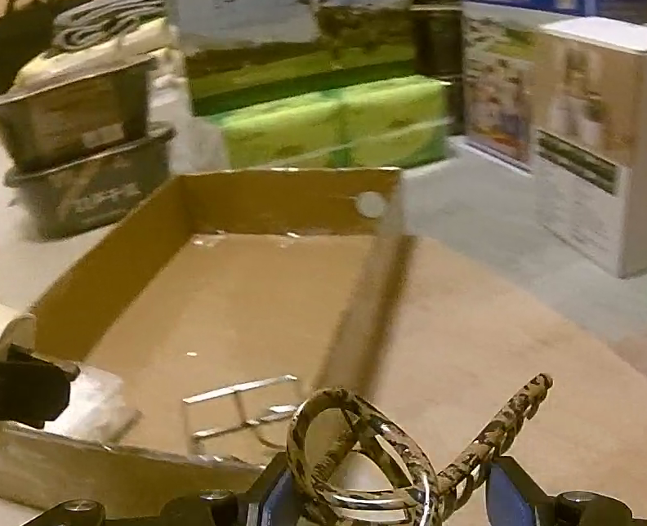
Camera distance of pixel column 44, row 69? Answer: 43.7 inches.
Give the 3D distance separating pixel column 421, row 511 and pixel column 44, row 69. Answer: 48.8 inches.
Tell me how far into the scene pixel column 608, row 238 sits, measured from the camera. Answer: 17.2 inches.
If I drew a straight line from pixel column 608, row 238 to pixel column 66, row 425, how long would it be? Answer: 15.9 inches.
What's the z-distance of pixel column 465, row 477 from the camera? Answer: 5.1 inches.
